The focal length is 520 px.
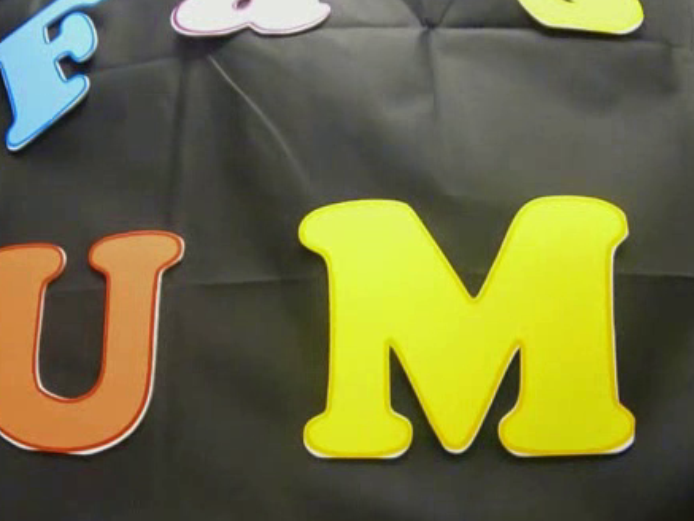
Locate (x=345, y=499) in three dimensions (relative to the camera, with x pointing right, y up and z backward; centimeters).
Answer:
(0.0, -24.6, -41.6)

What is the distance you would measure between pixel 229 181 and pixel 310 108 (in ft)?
0.399

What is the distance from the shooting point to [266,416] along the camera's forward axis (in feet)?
1.447

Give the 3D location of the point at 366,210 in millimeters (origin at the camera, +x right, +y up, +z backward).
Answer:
(18, 55, -483)

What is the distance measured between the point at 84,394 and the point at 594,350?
510mm

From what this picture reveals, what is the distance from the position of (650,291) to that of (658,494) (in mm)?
235

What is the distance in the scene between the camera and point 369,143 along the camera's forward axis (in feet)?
1.653

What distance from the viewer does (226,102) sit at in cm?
52.9

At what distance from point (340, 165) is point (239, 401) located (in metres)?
0.276

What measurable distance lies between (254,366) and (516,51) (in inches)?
19.28

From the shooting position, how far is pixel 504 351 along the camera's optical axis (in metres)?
0.442

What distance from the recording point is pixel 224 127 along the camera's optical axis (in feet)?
1.711

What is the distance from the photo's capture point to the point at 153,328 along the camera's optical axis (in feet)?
1.531

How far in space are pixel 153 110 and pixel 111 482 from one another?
1.514 ft

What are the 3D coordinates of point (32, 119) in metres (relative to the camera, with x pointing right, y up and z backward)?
(-0.389, 0.228, -0.543)

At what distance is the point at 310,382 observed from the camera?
44.8 centimetres

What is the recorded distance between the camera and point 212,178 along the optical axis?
507 millimetres

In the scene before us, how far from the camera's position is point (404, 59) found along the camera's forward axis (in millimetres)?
529
